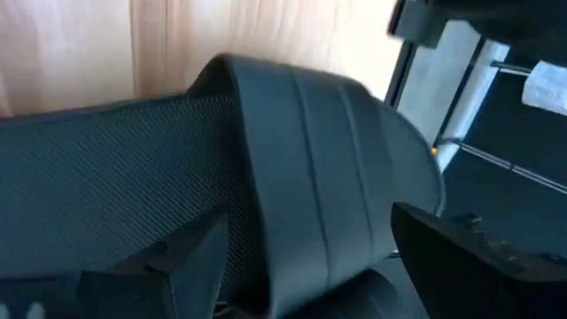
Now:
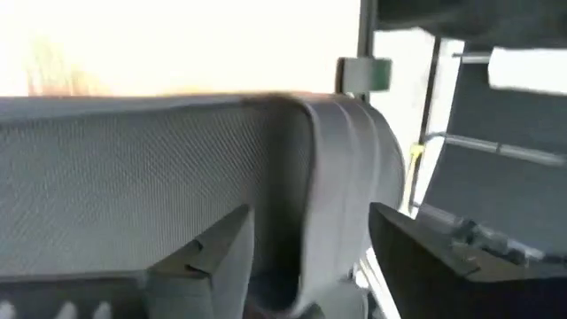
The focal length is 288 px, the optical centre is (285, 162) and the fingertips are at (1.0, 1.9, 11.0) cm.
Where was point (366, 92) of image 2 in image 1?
[415, 43]
